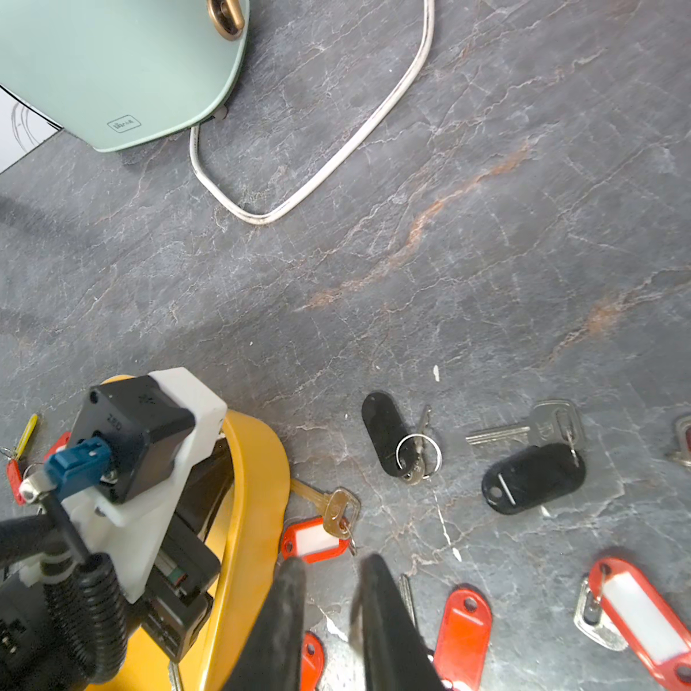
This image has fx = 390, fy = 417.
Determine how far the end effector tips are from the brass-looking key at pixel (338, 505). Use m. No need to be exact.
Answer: 0.15 m
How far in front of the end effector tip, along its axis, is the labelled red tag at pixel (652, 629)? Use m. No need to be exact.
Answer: 0.03 m
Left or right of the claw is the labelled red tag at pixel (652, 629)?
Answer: right
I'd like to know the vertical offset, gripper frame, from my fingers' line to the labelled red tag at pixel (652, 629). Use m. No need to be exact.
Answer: 0.08 m down
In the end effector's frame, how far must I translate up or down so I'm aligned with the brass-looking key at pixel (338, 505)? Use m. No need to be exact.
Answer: 0.10 m down
